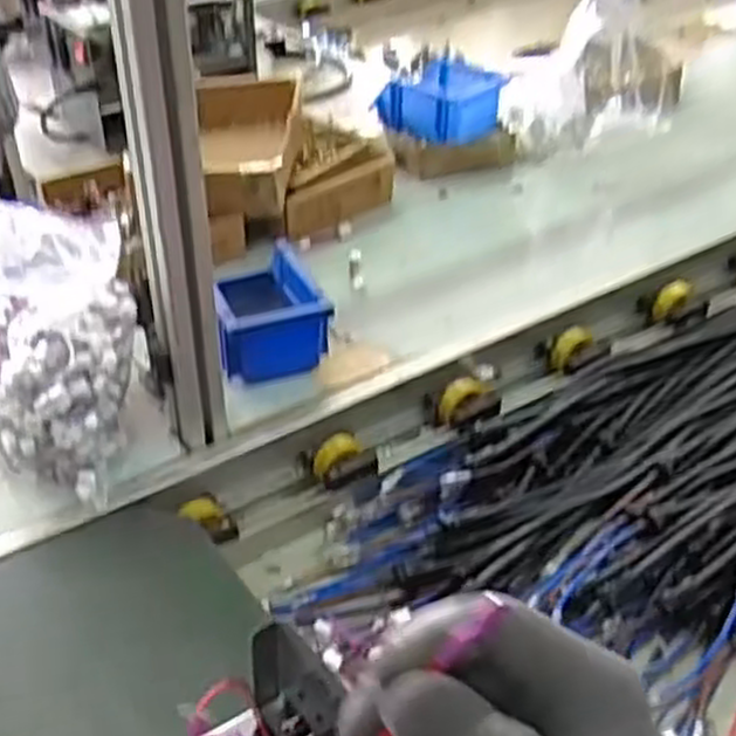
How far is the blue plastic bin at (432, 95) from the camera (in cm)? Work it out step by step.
Edges: (375, 100), (499, 99)
Actual span: about 16.3 cm
Apparent span = sqrt((499 - 375)^2 + (100 - 99)^2) = 124 px
Focal length: about 930 px
Depth = focal length * actual span / apparent span = 930 * 16.3 / 124 = 122.2 cm
